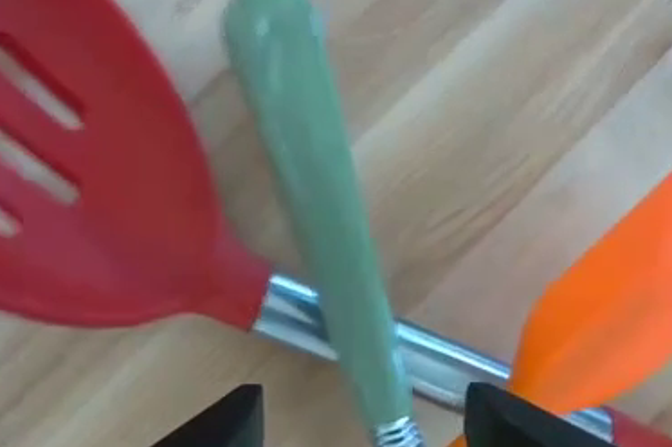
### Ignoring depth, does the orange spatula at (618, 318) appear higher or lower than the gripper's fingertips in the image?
higher

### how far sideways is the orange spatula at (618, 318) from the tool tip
right by 6.3 centimeters

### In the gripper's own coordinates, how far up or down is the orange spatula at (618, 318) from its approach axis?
up by 0.5 centimeters

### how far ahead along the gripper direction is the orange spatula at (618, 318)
~3.5 centimeters

